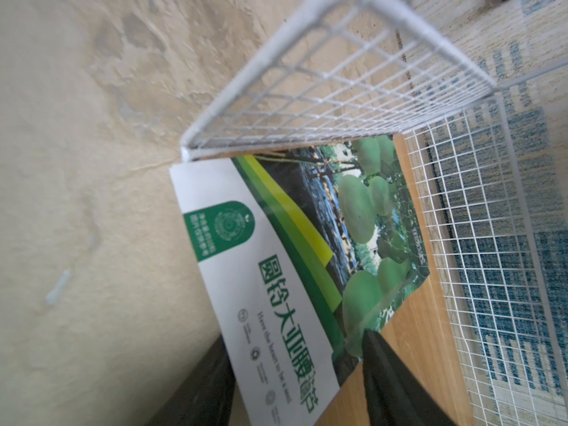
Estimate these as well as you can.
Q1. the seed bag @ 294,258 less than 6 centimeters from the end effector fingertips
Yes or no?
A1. yes

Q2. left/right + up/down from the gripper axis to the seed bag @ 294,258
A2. 0.3 centimeters to the left, 2.2 centimeters up

